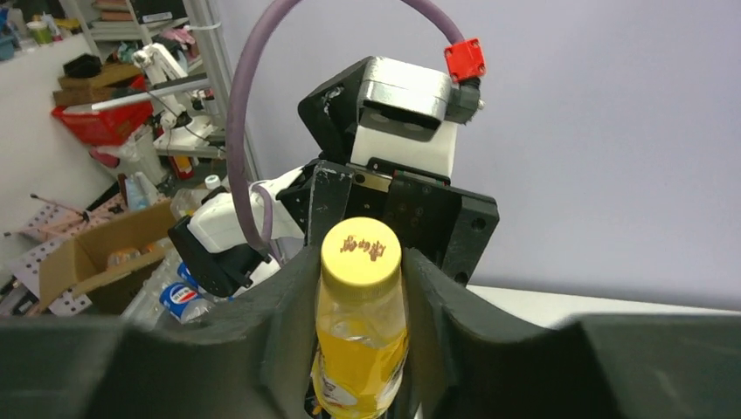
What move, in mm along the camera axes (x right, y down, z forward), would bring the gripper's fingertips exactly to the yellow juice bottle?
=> (1, 22, -5)
